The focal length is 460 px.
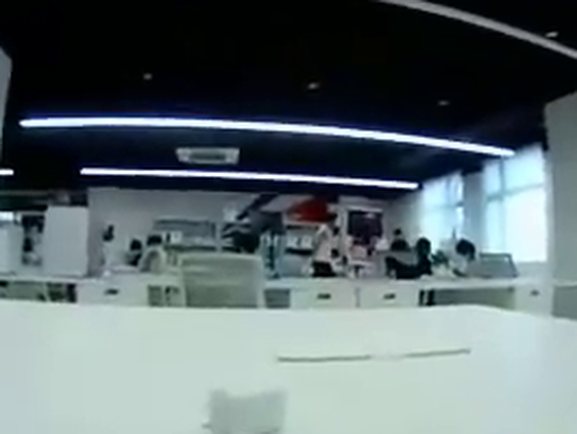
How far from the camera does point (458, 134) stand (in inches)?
224.90

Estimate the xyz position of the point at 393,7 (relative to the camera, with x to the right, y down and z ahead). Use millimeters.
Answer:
(847, -1620, 3254)

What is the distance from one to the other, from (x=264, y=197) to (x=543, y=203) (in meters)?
3.688

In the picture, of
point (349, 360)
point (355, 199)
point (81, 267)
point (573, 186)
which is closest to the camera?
point (349, 360)

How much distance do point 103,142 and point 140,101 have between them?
715 millimetres

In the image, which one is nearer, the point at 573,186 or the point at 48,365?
the point at 48,365

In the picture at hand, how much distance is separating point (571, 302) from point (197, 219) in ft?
13.514

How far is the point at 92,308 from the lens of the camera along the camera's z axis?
1054mm

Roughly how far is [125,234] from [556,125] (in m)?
5.034

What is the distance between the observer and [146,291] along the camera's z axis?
2400 millimetres

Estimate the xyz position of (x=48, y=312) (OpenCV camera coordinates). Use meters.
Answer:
(-0.538, 0.214, 0.919)

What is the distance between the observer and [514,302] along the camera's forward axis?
3.022 meters

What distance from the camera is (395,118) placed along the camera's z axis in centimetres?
533.6

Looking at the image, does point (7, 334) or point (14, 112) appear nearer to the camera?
point (7, 334)

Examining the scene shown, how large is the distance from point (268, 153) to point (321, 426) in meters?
5.090

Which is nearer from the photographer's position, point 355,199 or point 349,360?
point 349,360

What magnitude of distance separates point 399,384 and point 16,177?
536.8cm

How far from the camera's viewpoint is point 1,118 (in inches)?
127.89

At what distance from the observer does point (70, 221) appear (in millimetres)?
2421

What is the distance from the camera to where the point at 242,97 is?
4742 mm

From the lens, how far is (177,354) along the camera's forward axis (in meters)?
0.588

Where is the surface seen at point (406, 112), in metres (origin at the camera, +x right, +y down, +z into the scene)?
(1.390, -1.221, 5.167)

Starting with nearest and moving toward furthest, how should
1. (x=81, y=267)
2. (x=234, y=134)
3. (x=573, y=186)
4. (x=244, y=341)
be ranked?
1. (x=244, y=341)
2. (x=81, y=267)
3. (x=573, y=186)
4. (x=234, y=134)
